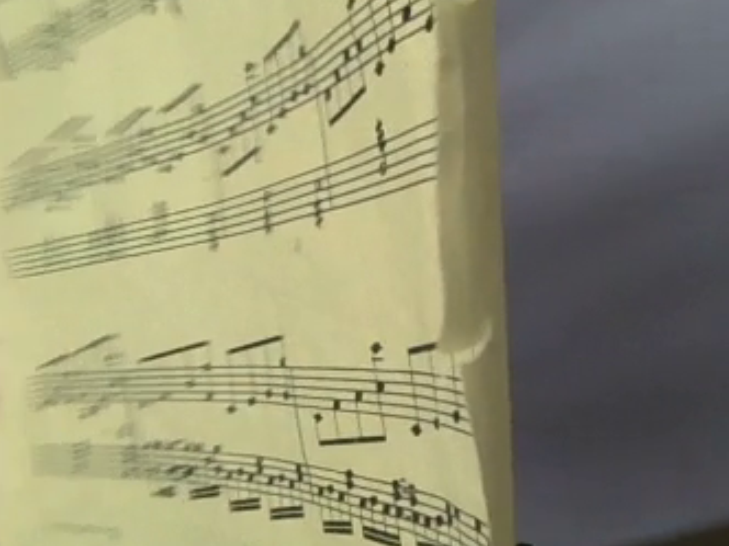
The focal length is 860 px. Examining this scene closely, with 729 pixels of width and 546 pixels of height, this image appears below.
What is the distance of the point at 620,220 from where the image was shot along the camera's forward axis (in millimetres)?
681

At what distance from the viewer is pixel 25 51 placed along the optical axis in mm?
214

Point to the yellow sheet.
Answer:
[238, 319]

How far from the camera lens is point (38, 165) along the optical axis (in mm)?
221

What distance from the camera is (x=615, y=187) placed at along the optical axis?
0.672 meters

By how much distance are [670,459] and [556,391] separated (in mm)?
123

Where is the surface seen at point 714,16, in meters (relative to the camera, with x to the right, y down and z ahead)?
(0.252, -0.186, 0.592)

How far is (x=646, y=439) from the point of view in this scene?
753 millimetres

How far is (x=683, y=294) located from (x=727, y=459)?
16.8cm

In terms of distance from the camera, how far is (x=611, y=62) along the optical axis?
0.636 meters

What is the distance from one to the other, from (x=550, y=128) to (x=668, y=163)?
0.098 m

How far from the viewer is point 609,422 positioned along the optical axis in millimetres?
761

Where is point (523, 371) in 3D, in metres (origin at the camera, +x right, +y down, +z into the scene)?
(0.147, 0.091, 0.775)

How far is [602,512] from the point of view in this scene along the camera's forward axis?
80.5cm
